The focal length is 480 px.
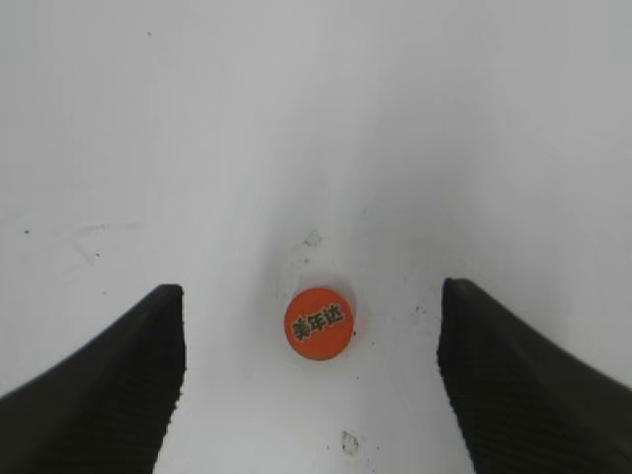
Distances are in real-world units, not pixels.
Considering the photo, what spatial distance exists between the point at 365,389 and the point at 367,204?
8.0 cm

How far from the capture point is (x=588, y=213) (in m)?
0.21

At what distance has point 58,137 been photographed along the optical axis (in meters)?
0.24

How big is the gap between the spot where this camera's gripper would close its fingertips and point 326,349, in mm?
72

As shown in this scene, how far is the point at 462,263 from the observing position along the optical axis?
0.21 metres

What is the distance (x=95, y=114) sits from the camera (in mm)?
243

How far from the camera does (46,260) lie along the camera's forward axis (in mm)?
227

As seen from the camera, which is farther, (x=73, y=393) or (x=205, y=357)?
(x=205, y=357)

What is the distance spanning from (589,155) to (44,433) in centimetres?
23.0

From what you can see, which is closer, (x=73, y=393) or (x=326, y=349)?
(x=73, y=393)

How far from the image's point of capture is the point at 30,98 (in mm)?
247

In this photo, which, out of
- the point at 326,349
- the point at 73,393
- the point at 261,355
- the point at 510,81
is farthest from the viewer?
the point at 510,81

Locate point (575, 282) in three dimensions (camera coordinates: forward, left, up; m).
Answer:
(0.208, -0.110, -0.027)

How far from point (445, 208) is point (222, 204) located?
10.3cm

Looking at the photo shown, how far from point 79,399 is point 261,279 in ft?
0.48

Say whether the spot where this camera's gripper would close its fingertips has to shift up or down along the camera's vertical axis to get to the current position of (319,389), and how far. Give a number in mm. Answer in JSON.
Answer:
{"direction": "down", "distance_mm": 46}

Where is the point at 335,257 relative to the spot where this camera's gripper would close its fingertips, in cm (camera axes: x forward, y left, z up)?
(9.6, -0.9, 0.8)

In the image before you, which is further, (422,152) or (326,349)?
(422,152)

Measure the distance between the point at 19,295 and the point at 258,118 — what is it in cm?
13.7

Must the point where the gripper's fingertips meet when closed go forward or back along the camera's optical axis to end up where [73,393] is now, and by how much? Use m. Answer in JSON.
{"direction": "back", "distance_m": 0.047}

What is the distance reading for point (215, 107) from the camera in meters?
0.24

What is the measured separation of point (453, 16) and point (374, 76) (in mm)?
50

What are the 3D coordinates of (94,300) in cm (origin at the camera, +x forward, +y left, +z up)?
(22.0, 10.1, -3.7)

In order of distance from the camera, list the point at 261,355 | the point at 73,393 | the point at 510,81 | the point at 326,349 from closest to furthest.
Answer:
the point at 73,393 → the point at 326,349 → the point at 261,355 → the point at 510,81

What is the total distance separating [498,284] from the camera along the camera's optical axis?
0.21 m

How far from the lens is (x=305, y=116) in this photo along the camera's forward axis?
0.770 ft

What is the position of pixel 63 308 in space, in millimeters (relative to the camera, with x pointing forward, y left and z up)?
(220, 115, -40)
